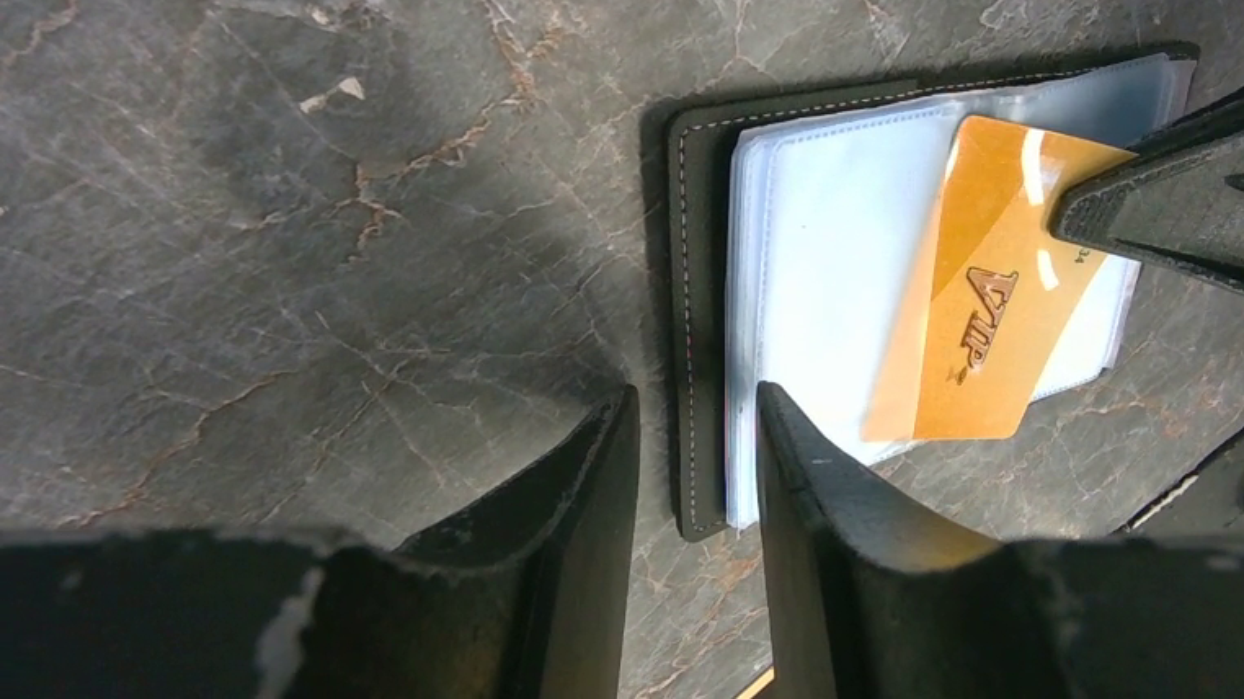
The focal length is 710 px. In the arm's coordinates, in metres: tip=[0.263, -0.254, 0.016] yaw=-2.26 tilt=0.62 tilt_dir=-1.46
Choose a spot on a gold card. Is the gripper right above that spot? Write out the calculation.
Gold card: at (1001, 278)
Where the gripper would land: (689, 392)
Gap right in the picture ≈ 0.085 m
Gap up in the picture ≈ 0.012 m
Picture right, in the arm's axes = (cos(yaw), sin(yaw)) = (cos(-2.26), sin(-2.26)) = (-0.636, -0.772)
Picture up, in the arm's axes = (-sin(yaw), cos(yaw)) = (0.772, -0.636)
Move = gap right * picture right + gap up * picture up = 0.085 * (-0.636, -0.772) + 0.012 * (0.772, -0.636) = (-0.045, -0.073) m
Goal = tip + move = (0.263, -0.254) + (-0.045, -0.073) = (0.218, -0.327) m
Distance to move = sqrt((-0.045)^2 + (-0.073)^2) = 0.086 m
Lined up (within 0.02 m)? 0.086 >= 0.02, so no
